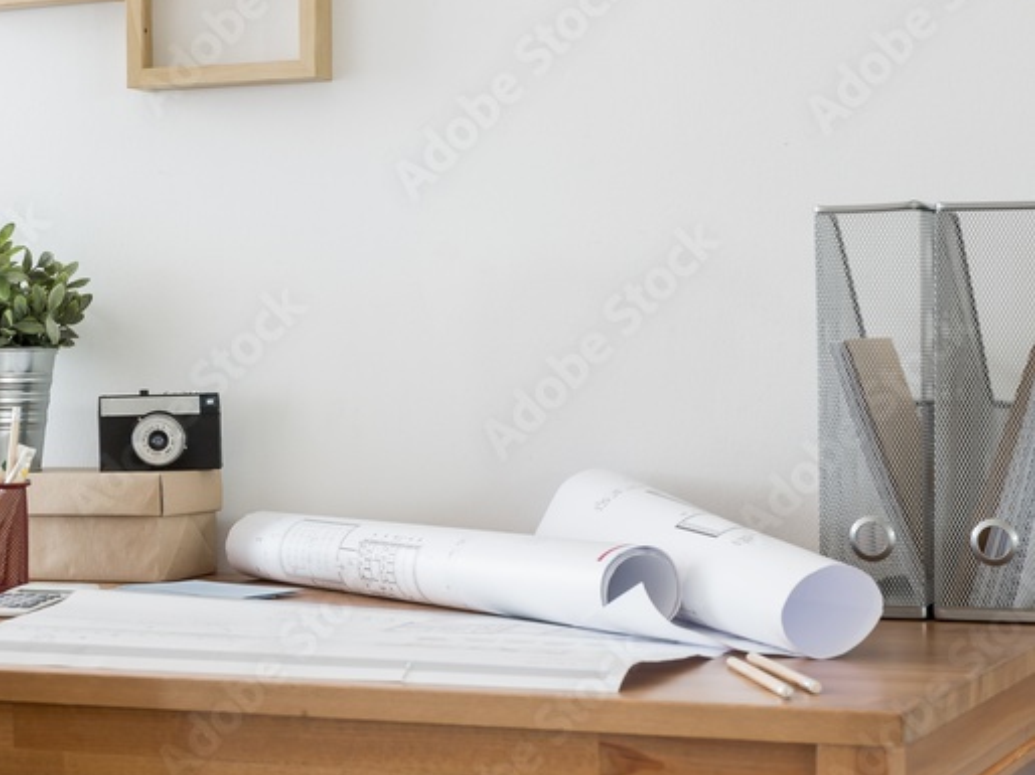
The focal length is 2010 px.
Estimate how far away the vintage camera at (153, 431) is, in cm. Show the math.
Endpoints: (98, 431), (221, 431)
Actual span ≈ 11.4 cm
Span in the image = 221 − 98 = 123 px
Depth = focal length × actual span ÷ span in the image = 2010 × 11.4 ÷ 123 = 186.3 cm
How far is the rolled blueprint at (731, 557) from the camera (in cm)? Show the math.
Endpoints: (548, 508), (872, 633)
Actual span ≈ 23.6 cm
Span in the image = √((872 − 548)² + (633 − 508)²) = 347 px
Depth = focal length × actual span ÷ span in the image = 2010 × 23.6 ÷ 347 = 136.7 cm
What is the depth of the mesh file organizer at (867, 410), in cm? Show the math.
Endpoints: (891, 205), (888, 617)
Actual span ≈ 32.6 cm
Span in the image = √((891 − 888)² + (617 − 205)²) = 412 px
Depth = focal length × actual span ÷ span in the image = 2010 × 32.6 ÷ 412 = 159.0 cm
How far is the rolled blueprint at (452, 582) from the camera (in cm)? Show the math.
Endpoints: (224, 545), (679, 597)
Actual span ≈ 35.0 cm
Span in the image = √((679 − 224)² + (597 − 545)²) = 458 px
Depth = focal length × actual span ÷ span in the image = 2010 × 35.0 ÷ 458 = 153.6 cm
